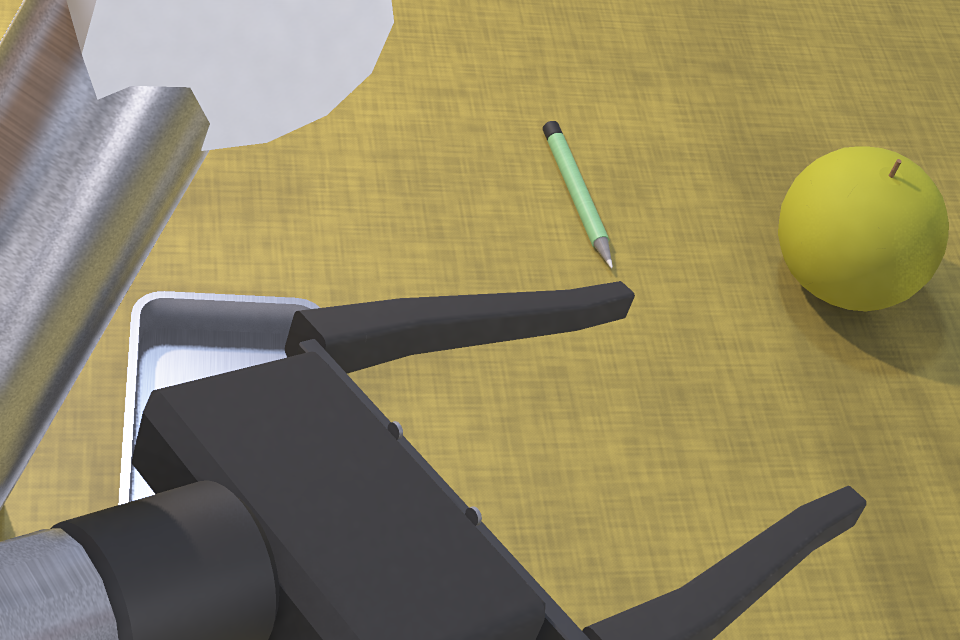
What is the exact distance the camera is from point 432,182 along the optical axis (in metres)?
0.813

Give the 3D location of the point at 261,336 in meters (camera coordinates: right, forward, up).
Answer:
(-0.099, 0.729, -0.007)

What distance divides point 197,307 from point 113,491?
0.093 meters

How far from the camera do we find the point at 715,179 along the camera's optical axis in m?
0.852

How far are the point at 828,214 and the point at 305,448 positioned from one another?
425 millimetres

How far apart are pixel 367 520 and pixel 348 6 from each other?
0.493 ft

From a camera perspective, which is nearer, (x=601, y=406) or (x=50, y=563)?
(x=50, y=563)

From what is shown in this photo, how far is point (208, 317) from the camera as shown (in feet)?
2.358

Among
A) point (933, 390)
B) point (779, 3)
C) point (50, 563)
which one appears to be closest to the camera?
point (50, 563)

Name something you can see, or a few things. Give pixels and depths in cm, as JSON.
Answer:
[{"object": "pen", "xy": [578, 190], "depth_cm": 81.6}]

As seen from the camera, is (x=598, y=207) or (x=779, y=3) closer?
(x=598, y=207)

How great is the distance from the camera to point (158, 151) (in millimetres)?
280

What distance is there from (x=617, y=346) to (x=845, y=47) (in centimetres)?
28.7

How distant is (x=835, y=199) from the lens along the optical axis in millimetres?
761

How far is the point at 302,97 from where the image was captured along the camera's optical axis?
0.948 feet

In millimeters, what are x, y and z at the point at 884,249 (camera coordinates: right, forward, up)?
(190, 755, 33)

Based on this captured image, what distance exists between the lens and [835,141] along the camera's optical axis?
0.889 m

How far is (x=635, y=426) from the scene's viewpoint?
73.9cm
